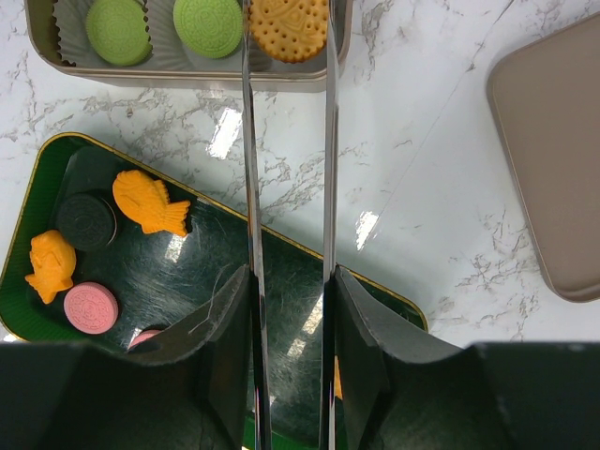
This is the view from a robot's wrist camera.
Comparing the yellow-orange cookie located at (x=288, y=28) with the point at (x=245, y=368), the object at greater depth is the yellow-orange cookie located at (x=288, y=28).
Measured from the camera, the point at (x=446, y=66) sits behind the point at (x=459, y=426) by 208 mm.
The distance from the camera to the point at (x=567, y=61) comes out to 238 mm.
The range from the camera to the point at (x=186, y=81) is 240 mm.
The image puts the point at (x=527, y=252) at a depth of 271 mm.
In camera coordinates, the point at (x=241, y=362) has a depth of 102 mm.
